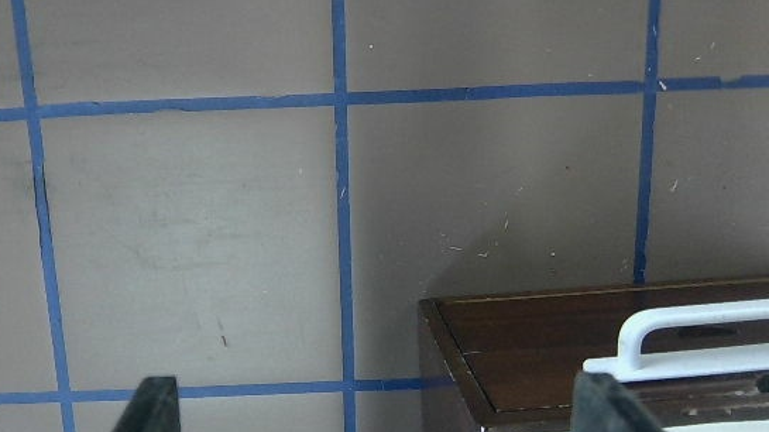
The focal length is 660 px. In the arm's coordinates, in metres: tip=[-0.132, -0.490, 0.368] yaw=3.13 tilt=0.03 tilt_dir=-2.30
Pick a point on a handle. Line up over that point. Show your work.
Handle: pixel (630, 364)
Where the gripper would land: (343, 187)
Offset right in the picture ≈ 0.159 m
Offset up in the picture ≈ -0.085 m
Picture right, in the arm's axes = (cos(yaw), sin(yaw)) = (cos(3.13), sin(3.13)) = (-1.000, 0.012)
Picture up, in the arm's axes = (-sin(yaw), cos(yaw)) = (-0.012, -1.000)
Move = offset right × picture right + offset up × picture up = 0.159 × (-1.000, 0.012) + (-0.085) × (-0.012, -1.000) = (-0.158, 0.087) m
Target = tip + move = (-0.132, -0.490) + (-0.158, 0.087) = (-0.290, -0.403) m
Distance to move = √((-0.158)² + 0.087²) = 0.180 m
Already lined up (within 0.02 m)? 0.180 ≥ 0.02, so no
